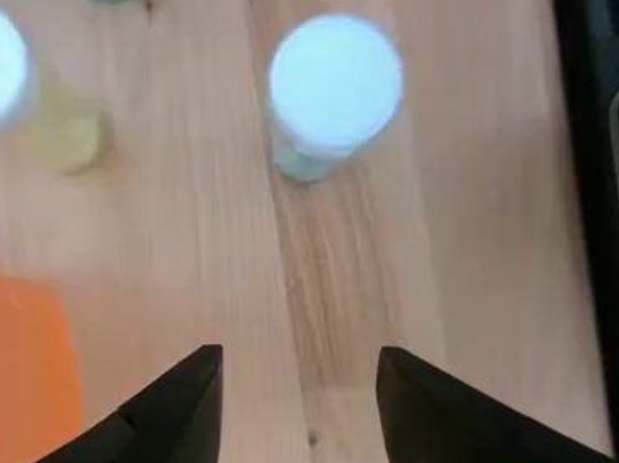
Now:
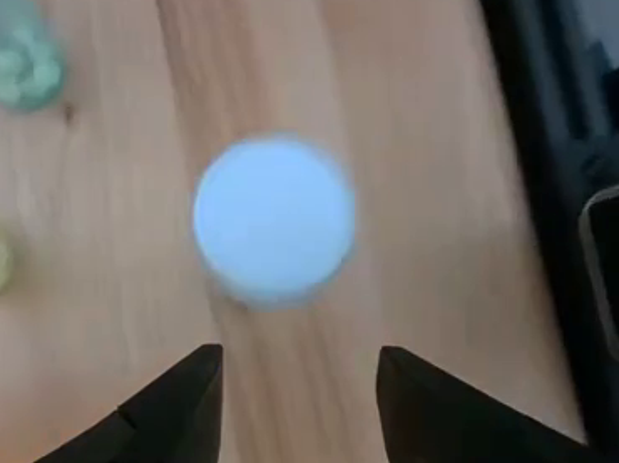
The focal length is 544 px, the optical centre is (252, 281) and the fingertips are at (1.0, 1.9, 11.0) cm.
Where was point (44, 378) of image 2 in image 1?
[127, 244]
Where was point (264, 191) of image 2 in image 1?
[329, 60]
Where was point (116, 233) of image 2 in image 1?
[189, 116]
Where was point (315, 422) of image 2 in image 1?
[356, 284]
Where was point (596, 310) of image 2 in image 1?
[616, 191]
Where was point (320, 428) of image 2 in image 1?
[360, 290]
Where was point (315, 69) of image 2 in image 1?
out of view
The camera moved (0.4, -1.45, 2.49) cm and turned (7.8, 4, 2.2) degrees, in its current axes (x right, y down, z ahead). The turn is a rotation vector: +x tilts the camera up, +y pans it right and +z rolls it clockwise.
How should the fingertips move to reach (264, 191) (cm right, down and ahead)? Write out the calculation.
In image 1: (329, 60)
Lens distortion: small
Without the rotation = (329, 60) rotated by (-7.8, -4, -2.2) degrees = (281, 142)
Parallax in y = 142 - 191 = -49 px
Pixels from centre = 142 - 281 = -139 px
Depth = (focal length * move down - pixels from centre * move ahead) / parallax = (544 * (-1.45) - (-139) * 2.49) / (-49) = (-788.8 - (-346.11)) / (-49) = -442.69 / (-49) = 9.0 cm
Right of the camera = (x - centre x) * depth / focal length = (264 - 252) * 9.0 / 544 = 0.2 cm
Down from the camera = (y - centre y) * depth / focal length = (191 - 281) * 9.0 / 544 = -1.5 cm
From the fingertips = (right, down, depth) - fingertips = (0.2, -1.5, 9.0) - (1.0, 1.9, 11.0) = (-0.8, -3.4, -2.0) cm
If I closed now, would that point be between the fingertips? no
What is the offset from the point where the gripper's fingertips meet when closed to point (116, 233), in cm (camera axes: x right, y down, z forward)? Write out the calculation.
In image 1: (189, 116)
Lens distortion: small
Without the rotation = (189, 116) rotated by (-7.8, -4, -2.2) degrees = (148, 196)
Parallax in y = 196 - 233 = -37 px
Pixels from centre = 196 - 281 = -85 px
Depth = (focal length * move down - pixels from centre * move ahead) / parallax = (544 * (-1.45) - (-85) * 2.49) / (-37) = (-788.8 - (-211.65)) / (-37) = -577.15 / (-37) = 15.6 cm
Right of the camera = (x - centre x) * depth / focal length = (116 - 252) * 15.6 / 544 = -3.9 cm
Down from the camera = (y - centre y) * depth / focal length = (233 - 281) * 15.6 / 544 = -1.4 cm
From the fingertips = (right, down, depth) - fingertips = (-3.9, -1.4, 15.6) - (1.0, 1.9, 11.0) = (-4.9, -3.3, 4.6) cm
If I closed now, would that point be between the fingertips? no
